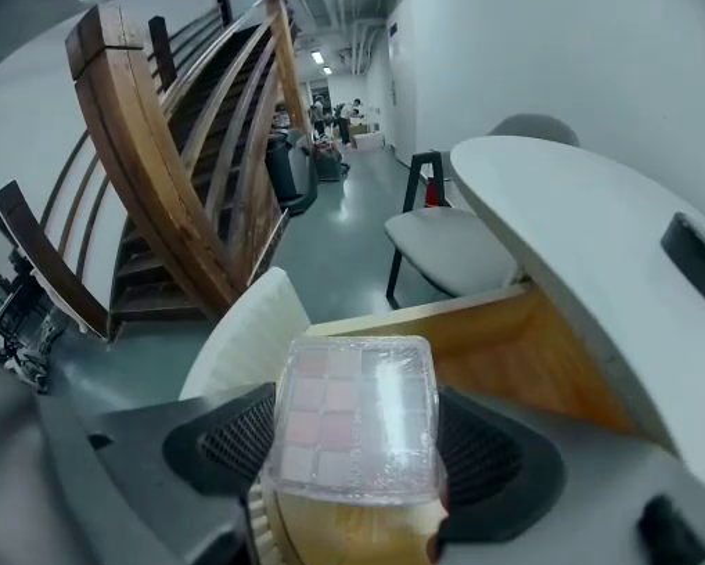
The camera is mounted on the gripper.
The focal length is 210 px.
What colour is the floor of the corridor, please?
Grey-green
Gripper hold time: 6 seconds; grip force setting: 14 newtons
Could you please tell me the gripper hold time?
6 seconds
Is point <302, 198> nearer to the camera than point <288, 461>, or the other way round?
Point <288, 461>
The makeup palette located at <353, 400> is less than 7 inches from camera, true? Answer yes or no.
Yes
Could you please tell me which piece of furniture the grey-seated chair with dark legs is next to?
The white-topped table
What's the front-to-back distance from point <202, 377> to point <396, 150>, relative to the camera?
Approximately 107.8 inches
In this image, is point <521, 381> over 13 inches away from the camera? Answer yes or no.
No
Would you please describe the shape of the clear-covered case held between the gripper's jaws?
It is roughly square with rounded corners.
